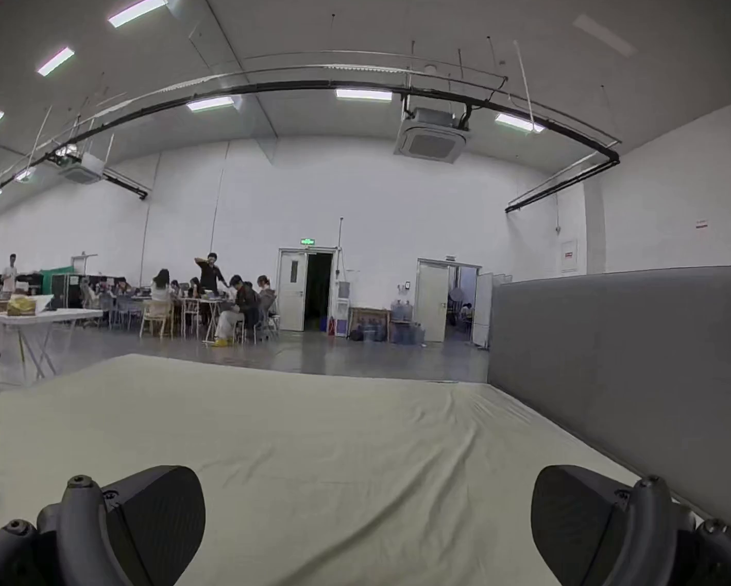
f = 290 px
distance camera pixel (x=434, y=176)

294.6 inches

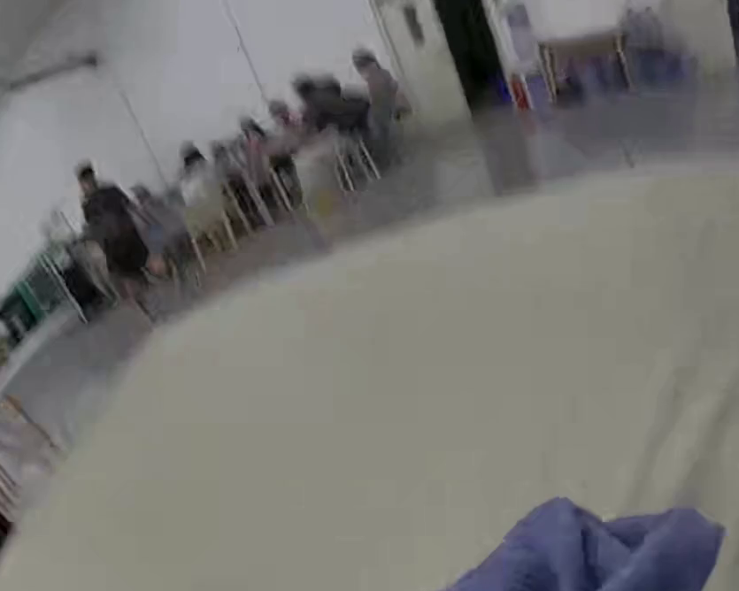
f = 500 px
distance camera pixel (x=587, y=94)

216.6 inches

